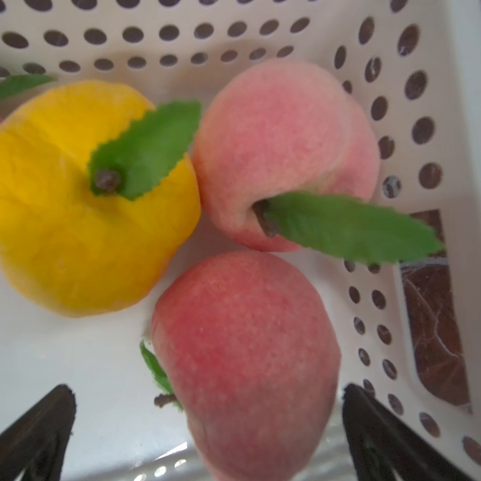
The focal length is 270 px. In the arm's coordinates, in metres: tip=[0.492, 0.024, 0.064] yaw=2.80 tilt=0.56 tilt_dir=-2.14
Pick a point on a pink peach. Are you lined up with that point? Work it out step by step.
Pink peach: pixel (245, 353)
Spot straight below the gripper: (207, 396)
Gap right in the image ~ 0.009 m
Gap up in the image ~ 0.018 m
Image right, in the arm's axes = (cos(yaw), sin(yaw)) = (cos(2.80), sin(2.80)) = (-0.942, 0.335)
Image up, in the arm's axes = (-sin(yaw), cos(yaw)) = (-0.335, -0.942)
Move = gap right * image right + gap up * image up = 0.009 * (-0.942, 0.335) + 0.018 * (-0.335, -0.942) = (-0.015, -0.014) m
Target = tip + move = (0.492, 0.024) + (-0.015, -0.014) = (0.477, 0.010) m
Length of the move = sqrt((-0.015)**2 + (-0.014)**2) = 0.021 m
Lined up (within 0.02 m)? 0.021 >= 0.02, so no
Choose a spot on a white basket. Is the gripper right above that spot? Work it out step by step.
White basket: pixel (121, 37)
Spot straight below the gripper: (207, 396)
Gap right in the image ~ -0.035 m
Gap up in the image ~ 0.130 m
Image right, in the arm's axes = (cos(yaw), sin(yaw)) = (cos(2.80), sin(2.80)) = (-0.942, 0.335)
Image up, in the arm's axes = (-sin(yaw), cos(yaw)) = (-0.335, -0.942)
Move = gap right * image right + gap up * image up = -0.035 * (-0.942, 0.335) + 0.130 * (-0.335, -0.942) = (-0.011, -0.134) m
Target = tip + move = (0.492, 0.024) + (-0.011, -0.134) = (0.481, -0.110) m
Length of the move = sqrt((-0.011)**2 + (-0.134)**2) = 0.134 m
Lined up (within 0.02 m)? 0.134 >= 0.02, so no
